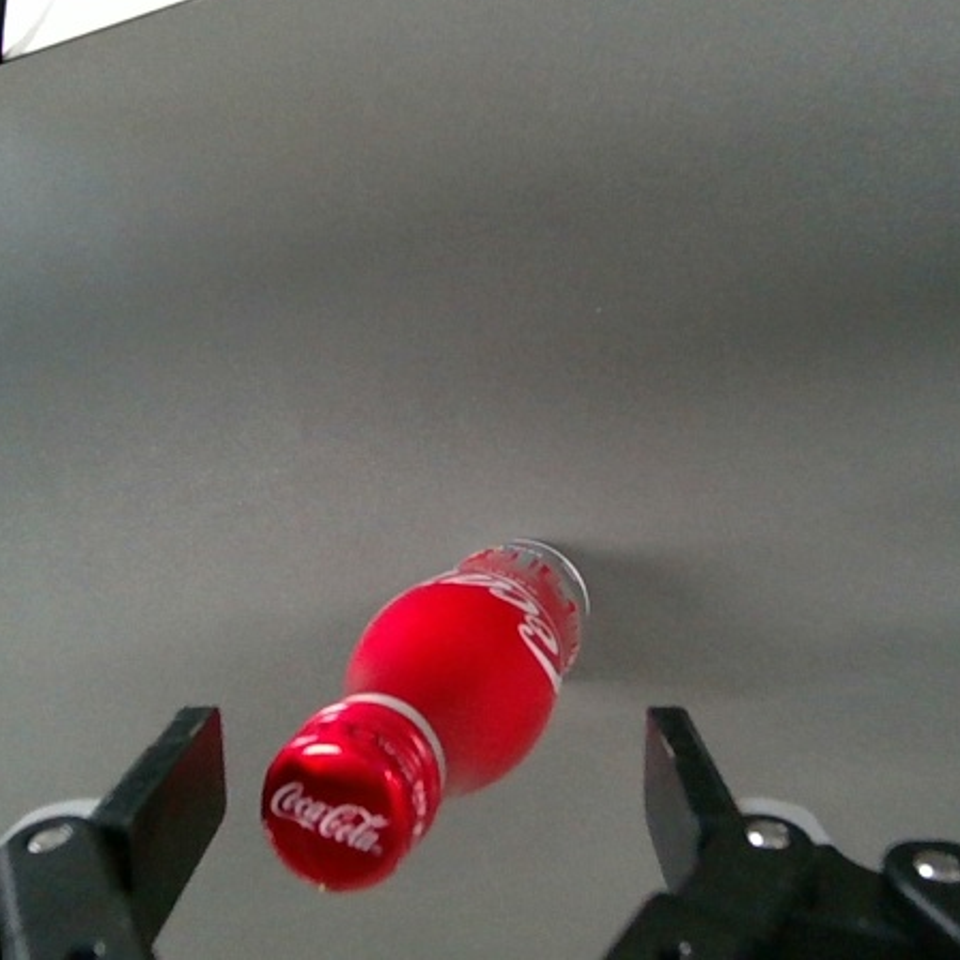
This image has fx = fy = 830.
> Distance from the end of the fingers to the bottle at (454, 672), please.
1.2 centimeters
